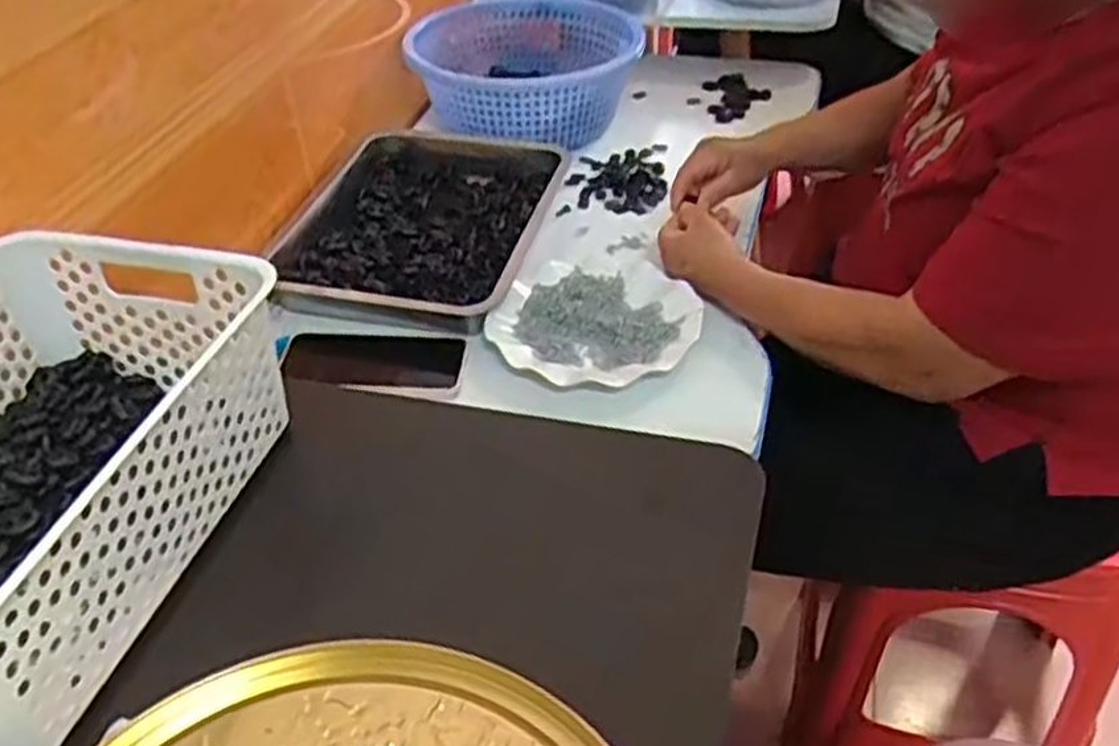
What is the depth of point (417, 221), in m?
0.938
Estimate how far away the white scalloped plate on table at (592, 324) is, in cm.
84.7
